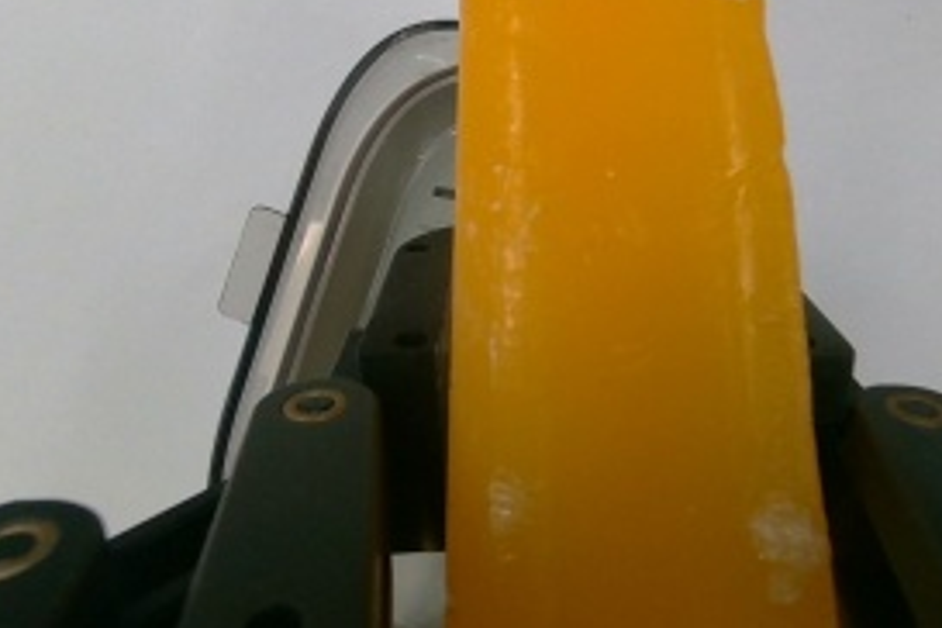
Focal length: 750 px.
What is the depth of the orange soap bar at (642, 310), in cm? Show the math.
True size ≈ 3.4 cm
Edge pixels: (453, 310), (802, 310)
Apparent size = 802 - 453 = 349 px
Distance from the camera = focal length · true size / apparent size = 750 · 3.4 / 349 = 7.3 cm
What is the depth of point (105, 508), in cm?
18.3
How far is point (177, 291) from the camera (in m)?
0.193
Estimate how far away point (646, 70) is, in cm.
7.9
